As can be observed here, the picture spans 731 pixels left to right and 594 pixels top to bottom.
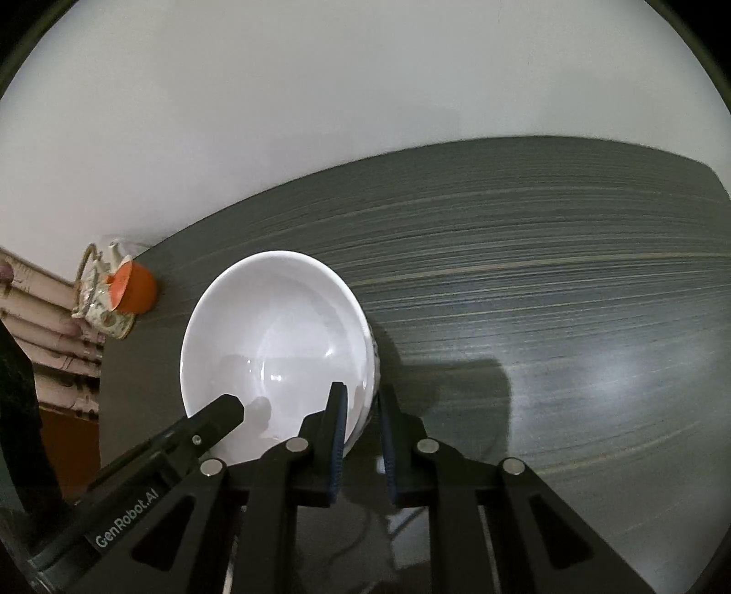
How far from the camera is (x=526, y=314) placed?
0.594ft

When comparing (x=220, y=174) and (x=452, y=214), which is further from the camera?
(x=220, y=174)

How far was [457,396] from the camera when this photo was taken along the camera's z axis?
183 millimetres

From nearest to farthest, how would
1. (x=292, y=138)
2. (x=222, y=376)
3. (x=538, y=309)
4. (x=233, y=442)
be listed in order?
(x=233, y=442) < (x=222, y=376) < (x=538, y=309) < (x=292, y=138)

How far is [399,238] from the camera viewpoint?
23.7 centimetres

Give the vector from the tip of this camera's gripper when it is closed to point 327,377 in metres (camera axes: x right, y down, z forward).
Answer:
(-0.020, 0.000, 0.035)

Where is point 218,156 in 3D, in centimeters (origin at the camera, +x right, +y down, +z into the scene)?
(-16.8, -18.9, 26.4)

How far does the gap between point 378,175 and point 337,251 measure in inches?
3.84

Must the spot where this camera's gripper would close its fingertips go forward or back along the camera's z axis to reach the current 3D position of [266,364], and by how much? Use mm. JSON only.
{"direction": "forward", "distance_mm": 42}

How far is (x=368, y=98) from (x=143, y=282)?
1.284 feet

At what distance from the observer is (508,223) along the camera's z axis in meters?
0.205

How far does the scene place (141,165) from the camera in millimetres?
246

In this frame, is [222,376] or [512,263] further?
[512,263]

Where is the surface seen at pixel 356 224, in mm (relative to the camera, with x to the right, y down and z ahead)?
(-3, -87, 259)

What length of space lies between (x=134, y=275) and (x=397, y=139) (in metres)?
0.400

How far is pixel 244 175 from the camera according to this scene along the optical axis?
300mm

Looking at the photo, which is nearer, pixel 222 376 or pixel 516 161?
pixel 222 376

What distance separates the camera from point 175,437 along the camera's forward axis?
0.096 m

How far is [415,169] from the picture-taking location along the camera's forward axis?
0.838 ft

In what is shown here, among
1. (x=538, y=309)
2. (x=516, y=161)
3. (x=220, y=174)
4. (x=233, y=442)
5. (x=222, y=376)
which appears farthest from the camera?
(x=220, y=174)

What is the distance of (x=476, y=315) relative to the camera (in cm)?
19.5

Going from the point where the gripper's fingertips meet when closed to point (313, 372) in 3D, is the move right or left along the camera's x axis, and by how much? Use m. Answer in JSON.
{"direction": "left", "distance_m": 0.029}

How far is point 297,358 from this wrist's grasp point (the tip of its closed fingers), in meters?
0.058

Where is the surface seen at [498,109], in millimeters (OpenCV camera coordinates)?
(138, -205, 197)

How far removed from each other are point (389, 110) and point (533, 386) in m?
0.272

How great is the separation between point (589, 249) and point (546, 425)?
14.7 cm

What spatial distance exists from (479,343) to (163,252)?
0.503 m
